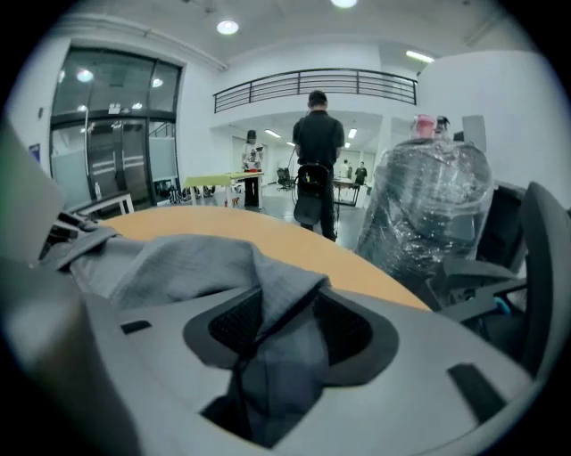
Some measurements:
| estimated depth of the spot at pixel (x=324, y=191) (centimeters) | 110.0 |
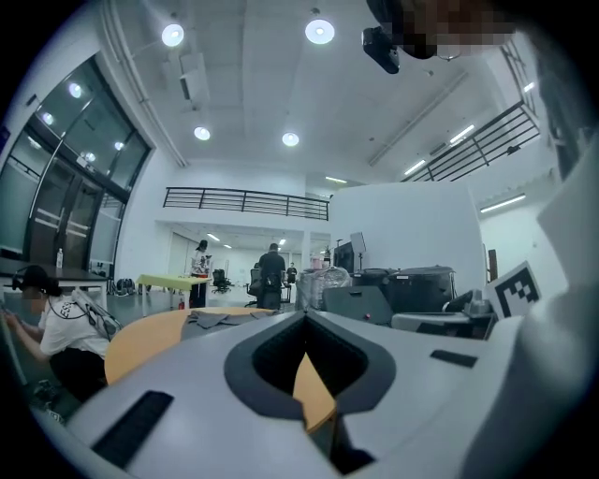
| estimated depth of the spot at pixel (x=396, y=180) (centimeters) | 634.3 |
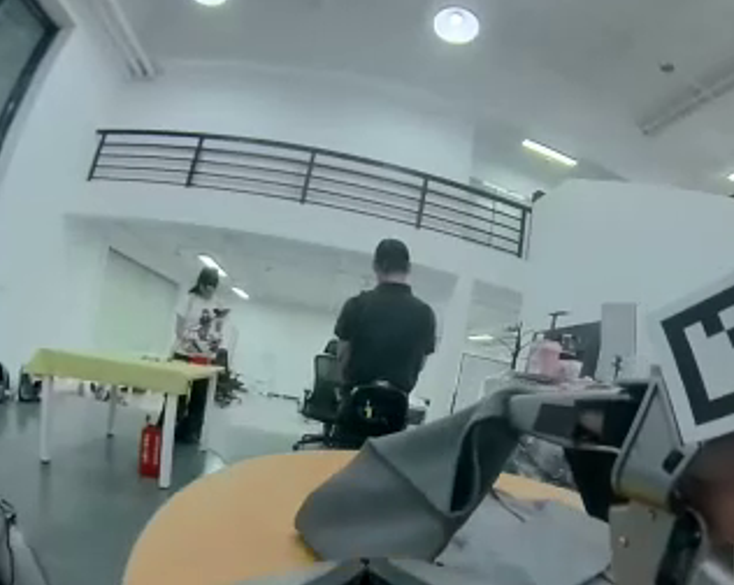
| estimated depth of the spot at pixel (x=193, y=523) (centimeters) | 33.5 |
